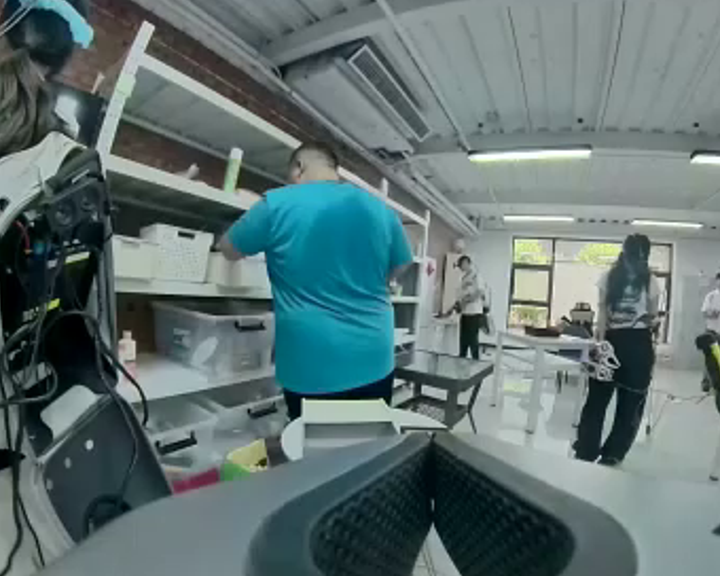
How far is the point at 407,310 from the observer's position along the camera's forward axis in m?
3.355

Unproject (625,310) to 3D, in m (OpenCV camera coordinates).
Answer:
(1.564, 0.145, 1.488)

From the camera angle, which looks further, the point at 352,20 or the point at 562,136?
the point at 562,136

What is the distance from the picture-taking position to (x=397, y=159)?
3449mm

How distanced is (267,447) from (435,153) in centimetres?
322.5

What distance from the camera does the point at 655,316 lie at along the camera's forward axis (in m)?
1.418

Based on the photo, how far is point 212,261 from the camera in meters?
1.441

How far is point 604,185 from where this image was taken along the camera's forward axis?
3383mm

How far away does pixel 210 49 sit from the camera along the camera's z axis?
183.0 cm

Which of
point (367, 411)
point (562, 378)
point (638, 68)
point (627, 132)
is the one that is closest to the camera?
point (367, 411)

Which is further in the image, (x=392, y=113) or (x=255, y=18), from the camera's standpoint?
(x=392, y=113)

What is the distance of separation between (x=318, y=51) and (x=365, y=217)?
1804 mm

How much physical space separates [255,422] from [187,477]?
17.06 inches

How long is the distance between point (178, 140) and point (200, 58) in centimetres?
60.6

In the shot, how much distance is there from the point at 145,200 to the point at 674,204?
19.305ft

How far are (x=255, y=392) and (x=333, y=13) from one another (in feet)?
8.035

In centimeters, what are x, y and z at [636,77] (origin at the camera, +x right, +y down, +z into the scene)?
(201.1, -164.3, 157.2)

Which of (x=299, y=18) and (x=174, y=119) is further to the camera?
(x=299, y=18)

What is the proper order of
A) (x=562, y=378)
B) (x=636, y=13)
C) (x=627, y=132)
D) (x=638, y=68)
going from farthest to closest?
(x=562, y=378) > (x=627, y=132) > (x=638, y=68) > (x=636, y=13)

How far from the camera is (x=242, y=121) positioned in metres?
1.484

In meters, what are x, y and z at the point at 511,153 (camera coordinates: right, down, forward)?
(1.374, -1.277, 2.611)

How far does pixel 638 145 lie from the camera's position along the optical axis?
2.126m

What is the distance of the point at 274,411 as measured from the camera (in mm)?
1596
